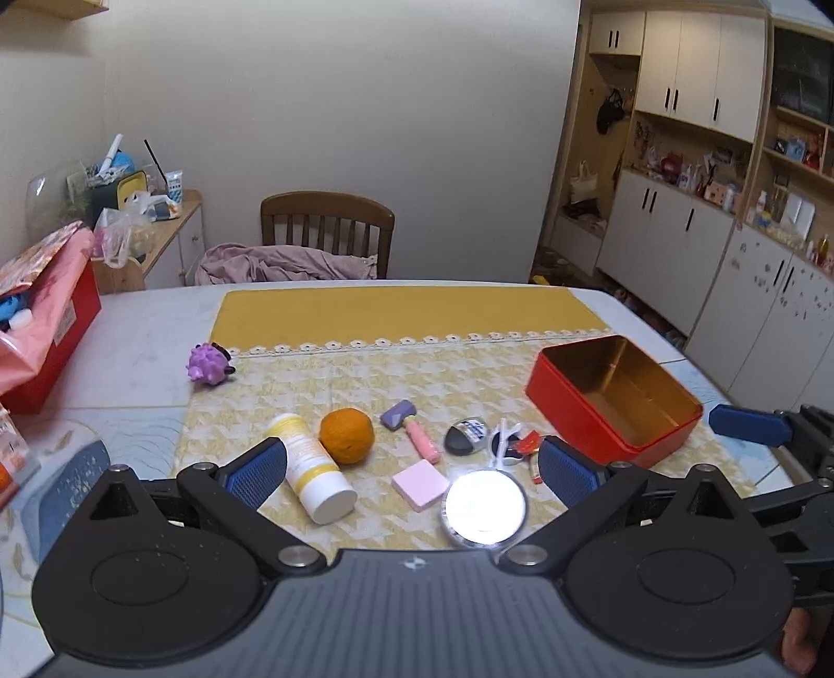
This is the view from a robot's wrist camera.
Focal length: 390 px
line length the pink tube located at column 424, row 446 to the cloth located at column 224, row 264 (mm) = 808
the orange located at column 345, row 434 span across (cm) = 5.1
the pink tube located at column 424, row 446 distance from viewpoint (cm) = 38.5
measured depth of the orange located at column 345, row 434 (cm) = 34.6
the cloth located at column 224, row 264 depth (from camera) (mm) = 927
